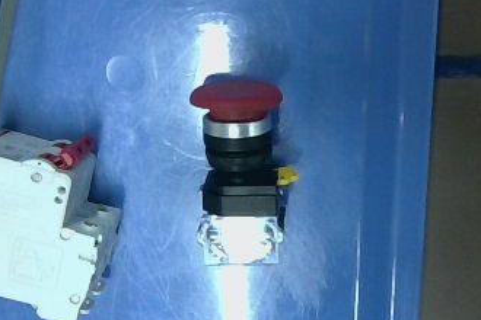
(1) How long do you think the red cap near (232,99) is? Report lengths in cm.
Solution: 3.7
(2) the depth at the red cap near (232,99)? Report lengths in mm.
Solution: 269
